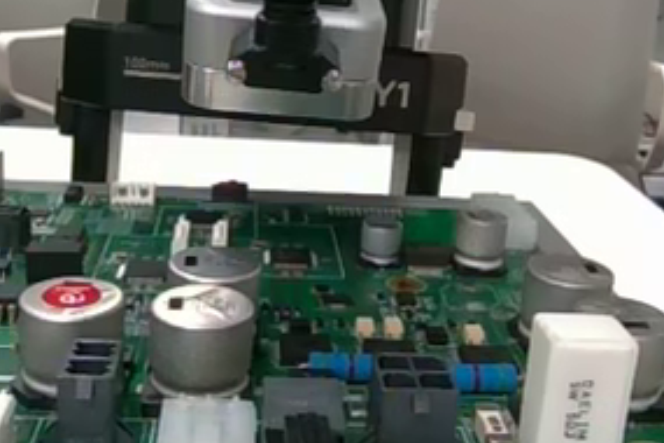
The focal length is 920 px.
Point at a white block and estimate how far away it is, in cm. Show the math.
Location: (578, 383)
Edge pixels: (525, 394), (627, 408)
Size in the image = sqrt((627 - 525)^2 + (408 - 394)^2) = 103 px
Actual size ≈ 1.6 cm
Distance = focal length * actual size / size in the image = 920 * 1.6 / 103 = 14.3 cm
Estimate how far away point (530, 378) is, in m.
0.147
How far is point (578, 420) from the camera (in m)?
0.141
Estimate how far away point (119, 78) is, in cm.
25.7
